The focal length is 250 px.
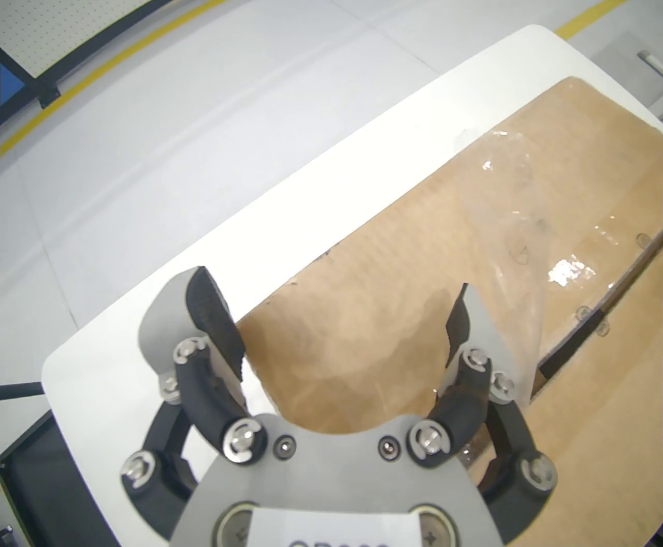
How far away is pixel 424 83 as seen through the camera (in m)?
1.19

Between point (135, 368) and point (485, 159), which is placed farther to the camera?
point (135, 368)

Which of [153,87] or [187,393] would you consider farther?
[153,87]

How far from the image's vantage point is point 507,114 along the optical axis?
353mm

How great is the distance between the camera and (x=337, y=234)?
320 millimetres

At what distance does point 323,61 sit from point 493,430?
166.3cm

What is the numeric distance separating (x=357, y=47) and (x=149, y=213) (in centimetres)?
135.4

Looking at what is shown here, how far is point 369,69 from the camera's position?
1.23 m

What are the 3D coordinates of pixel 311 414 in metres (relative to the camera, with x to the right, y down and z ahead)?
(-0.013, 0.067, 0.117)

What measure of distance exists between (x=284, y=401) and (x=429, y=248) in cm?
11.1

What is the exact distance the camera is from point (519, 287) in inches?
5.31

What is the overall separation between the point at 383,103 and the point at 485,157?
1.27m

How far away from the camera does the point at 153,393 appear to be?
28.5 centimetres

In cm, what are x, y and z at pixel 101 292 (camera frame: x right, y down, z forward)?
(-100.8, 8.1, 100.1)

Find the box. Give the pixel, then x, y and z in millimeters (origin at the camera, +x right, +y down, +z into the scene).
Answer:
(415, 321), at (40, 25, 128)

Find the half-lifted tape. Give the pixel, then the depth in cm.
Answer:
(519, 233), 14.0 cm

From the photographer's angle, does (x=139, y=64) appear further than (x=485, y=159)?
Yes

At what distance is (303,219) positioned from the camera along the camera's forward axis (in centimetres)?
32.6

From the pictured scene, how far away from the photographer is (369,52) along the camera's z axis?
1.26 meters
